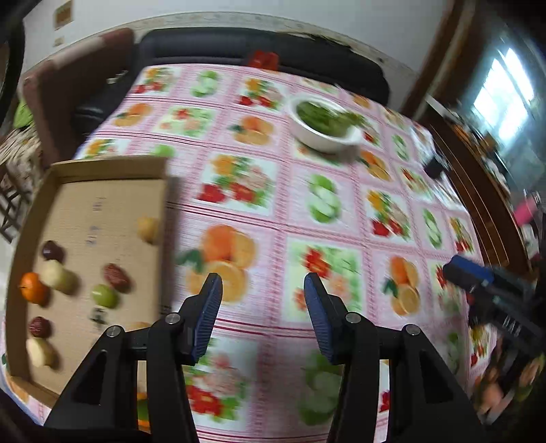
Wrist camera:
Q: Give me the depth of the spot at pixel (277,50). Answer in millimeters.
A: around 977 millimeters
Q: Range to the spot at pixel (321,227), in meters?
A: around 0.261 meters
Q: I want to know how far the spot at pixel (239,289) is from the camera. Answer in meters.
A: around 0.202 meters
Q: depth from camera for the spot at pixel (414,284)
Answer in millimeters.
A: around 238 millimeters
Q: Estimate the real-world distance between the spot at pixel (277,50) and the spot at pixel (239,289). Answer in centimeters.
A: around 138.6 centimeters
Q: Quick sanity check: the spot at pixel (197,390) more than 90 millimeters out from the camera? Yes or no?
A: yes
